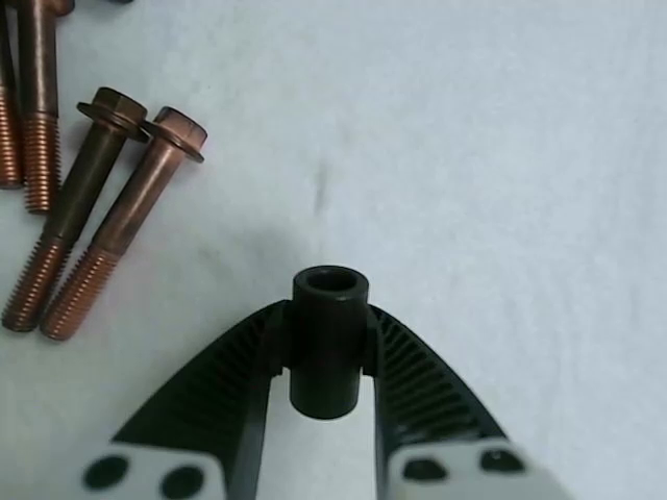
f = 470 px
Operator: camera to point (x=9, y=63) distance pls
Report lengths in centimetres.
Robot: Maybe 13.9 cm.
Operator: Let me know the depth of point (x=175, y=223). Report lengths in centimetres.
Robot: Close to 14.9 cm.
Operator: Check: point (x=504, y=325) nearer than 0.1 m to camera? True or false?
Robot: False.
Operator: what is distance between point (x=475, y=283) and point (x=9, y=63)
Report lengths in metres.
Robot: About 0.160 m, straight-line.
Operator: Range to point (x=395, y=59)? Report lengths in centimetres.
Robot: About 16.1 cm from the camera.
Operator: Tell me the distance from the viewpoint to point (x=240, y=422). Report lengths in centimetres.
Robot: Looks like 8.7 cm.
